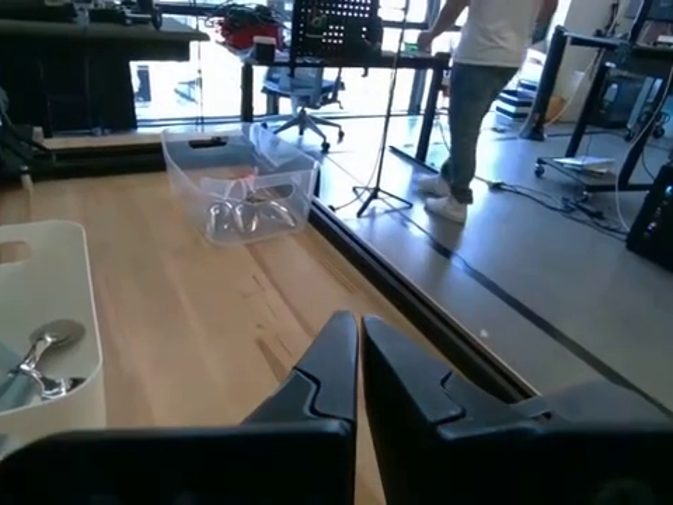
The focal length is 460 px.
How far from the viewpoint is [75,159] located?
0.635m

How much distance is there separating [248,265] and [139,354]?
0.154m

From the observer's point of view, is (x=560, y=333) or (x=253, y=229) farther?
(x=560, y=333)

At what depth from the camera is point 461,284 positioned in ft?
6.909

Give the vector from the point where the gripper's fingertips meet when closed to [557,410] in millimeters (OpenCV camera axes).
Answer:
(112, 67, 138)

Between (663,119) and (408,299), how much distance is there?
12.238ft

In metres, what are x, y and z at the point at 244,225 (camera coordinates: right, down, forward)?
(-0.102, -0.030, 0.499)

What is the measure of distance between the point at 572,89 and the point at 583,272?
3207mm

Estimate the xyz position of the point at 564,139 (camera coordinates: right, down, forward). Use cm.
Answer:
(221.7, -109.9, 444.6)

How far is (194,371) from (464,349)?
0.215 m

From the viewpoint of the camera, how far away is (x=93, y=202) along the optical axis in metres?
0.559

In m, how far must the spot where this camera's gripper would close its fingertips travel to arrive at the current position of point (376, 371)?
0.027

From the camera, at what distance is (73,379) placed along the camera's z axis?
30.8 cm

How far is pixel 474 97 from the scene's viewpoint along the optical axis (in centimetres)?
217.1

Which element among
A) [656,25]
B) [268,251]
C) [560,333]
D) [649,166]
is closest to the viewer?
[268,251]

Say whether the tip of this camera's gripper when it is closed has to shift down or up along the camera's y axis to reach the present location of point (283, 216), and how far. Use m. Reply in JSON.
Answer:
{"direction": "up", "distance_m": 0.059}

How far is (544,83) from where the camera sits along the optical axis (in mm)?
4266

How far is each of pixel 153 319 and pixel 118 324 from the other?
0.092 ft

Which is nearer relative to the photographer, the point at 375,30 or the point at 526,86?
the point at 375,30

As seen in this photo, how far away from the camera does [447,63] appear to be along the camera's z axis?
277.6cm

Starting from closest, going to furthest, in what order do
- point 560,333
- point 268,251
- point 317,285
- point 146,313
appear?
point 146,313, point 317,285, point 268,251, point 560,333

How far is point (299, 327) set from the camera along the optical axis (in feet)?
1.305

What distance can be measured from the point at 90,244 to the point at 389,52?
240.9 cm

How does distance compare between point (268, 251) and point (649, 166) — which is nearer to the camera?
point (268, 251)

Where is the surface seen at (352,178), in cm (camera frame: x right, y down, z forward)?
(10.8, -49.9, 308.5)

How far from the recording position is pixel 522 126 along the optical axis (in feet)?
15.030

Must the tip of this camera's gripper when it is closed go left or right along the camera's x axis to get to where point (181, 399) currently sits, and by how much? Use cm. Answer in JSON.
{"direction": "left", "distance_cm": 11.7}
